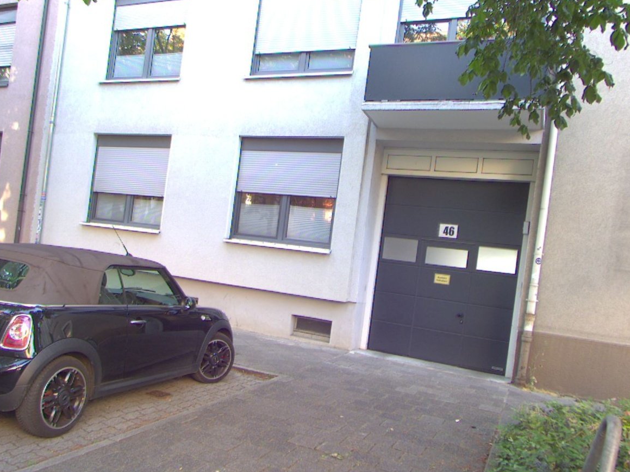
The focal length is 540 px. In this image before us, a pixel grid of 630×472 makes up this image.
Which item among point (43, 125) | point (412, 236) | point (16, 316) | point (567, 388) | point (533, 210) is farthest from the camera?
point (43, 125)

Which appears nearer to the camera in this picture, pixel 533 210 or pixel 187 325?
pixel 187 325

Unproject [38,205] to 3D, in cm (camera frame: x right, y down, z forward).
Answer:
(-632, -68, 1218)

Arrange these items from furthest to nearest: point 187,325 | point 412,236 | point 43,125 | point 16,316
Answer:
1. point 43,125
2. point 412,236
3. point 187,325
4. point 16,316

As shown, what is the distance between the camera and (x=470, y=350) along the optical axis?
885 centimetres

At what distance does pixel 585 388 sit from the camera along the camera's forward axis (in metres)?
7.53

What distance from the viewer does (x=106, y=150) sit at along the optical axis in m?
11.7

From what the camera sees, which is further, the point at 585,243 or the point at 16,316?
the point at 585,243

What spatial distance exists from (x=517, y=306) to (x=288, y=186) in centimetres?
436

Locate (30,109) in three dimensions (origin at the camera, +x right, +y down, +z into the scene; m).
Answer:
(-6.66, -2.84, 12.59)

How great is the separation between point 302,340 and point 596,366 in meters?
4.58

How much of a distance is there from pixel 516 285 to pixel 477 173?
1853 mm

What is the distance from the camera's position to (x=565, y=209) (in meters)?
7.97

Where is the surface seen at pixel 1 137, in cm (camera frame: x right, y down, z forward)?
(-748, -227, 1279)

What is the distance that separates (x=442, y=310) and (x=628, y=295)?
2727mm

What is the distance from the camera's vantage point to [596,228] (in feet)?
25.6

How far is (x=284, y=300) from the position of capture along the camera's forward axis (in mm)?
9667

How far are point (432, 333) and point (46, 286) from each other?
6.56 m

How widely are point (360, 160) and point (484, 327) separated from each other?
133 inches

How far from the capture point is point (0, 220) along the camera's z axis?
1264 centimetres

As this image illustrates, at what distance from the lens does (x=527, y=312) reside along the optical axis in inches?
315

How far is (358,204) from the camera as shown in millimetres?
9127

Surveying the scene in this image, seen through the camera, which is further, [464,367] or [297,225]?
[297,225]
